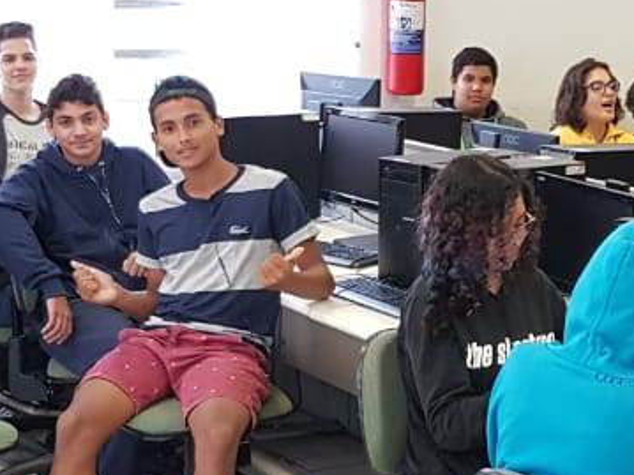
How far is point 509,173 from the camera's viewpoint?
117 inches

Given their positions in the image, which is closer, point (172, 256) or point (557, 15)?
point (172, 256)

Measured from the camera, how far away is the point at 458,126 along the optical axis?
516 cm

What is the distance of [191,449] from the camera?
158 inches

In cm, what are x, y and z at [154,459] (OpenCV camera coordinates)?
(-45, 63, 482)

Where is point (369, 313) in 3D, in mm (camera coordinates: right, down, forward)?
(129, 183, 4072)

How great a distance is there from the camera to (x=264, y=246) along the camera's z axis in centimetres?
409

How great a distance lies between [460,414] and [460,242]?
30 cm

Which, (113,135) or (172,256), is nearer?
(172,256)

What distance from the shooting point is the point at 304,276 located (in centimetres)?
409

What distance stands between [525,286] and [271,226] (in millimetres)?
1205

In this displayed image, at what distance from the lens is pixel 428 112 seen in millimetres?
5145

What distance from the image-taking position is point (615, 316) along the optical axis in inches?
93.6

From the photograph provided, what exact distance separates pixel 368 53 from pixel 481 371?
369 cm

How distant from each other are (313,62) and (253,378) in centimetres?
258

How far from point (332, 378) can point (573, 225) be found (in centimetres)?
94

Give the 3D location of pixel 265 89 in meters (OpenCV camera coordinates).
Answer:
(-0.18, -0.54, 6.25)

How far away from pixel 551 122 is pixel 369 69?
0.90 meters

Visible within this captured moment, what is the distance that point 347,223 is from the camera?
5222 millimetres

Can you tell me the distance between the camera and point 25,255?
4.42 meters
